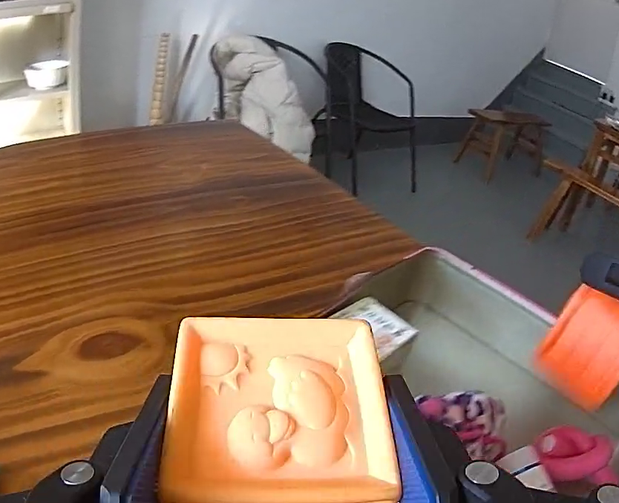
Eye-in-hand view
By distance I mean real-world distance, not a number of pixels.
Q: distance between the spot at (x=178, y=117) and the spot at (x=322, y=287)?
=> 1839mm
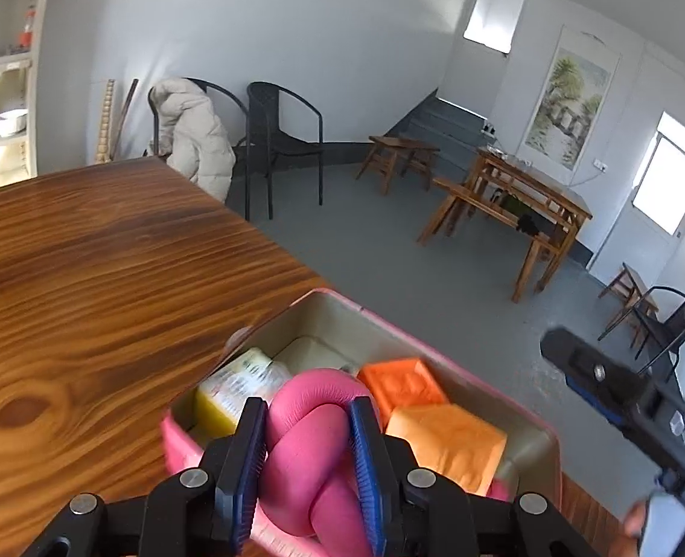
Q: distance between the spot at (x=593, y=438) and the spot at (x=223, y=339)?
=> 1973mm
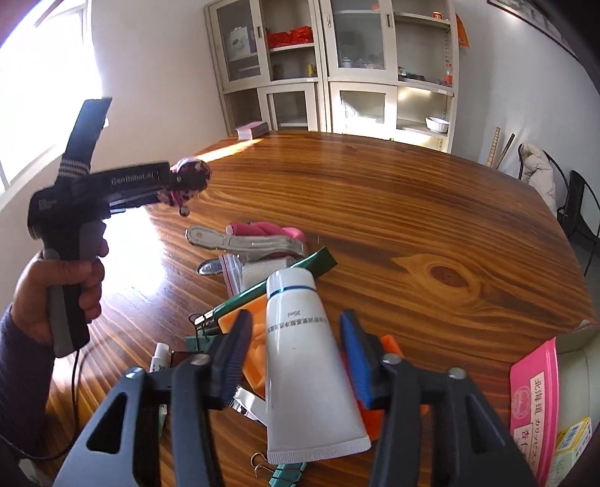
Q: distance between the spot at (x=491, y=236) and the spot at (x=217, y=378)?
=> 352mm
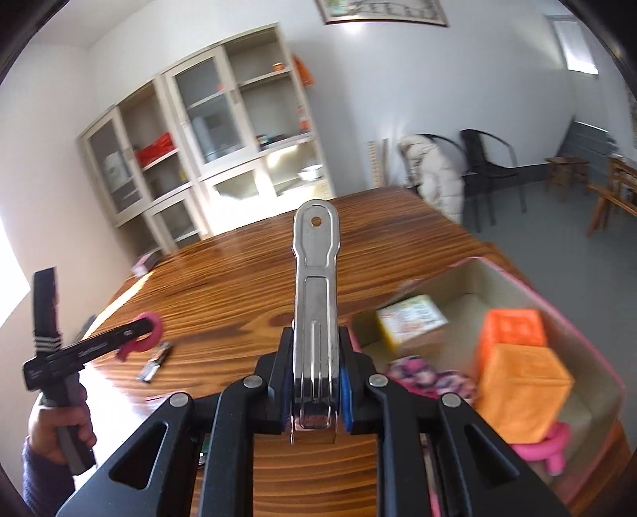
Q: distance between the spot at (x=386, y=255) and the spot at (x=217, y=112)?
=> 1489mm
